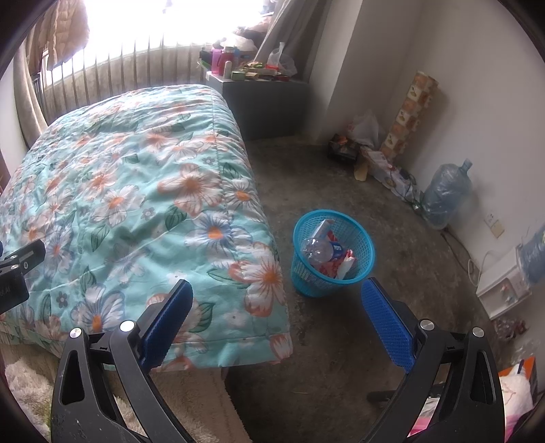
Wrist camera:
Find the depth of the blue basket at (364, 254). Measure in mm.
It's roughly 584mm from the lens.
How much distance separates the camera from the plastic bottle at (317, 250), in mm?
It's 511mm away.
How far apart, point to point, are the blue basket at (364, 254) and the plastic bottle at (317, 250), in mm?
Roughly 178mm.
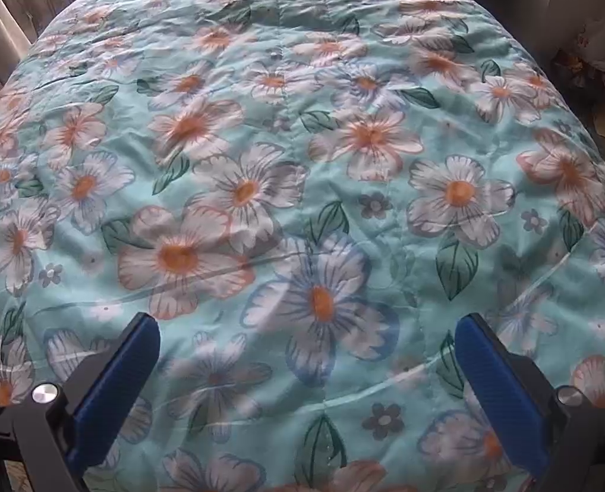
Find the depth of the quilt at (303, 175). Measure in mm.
It's roughly 201mm from the lens.
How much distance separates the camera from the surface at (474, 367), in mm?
It's 99mm away.
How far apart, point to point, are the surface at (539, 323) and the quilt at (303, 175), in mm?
Roughly 154mm.
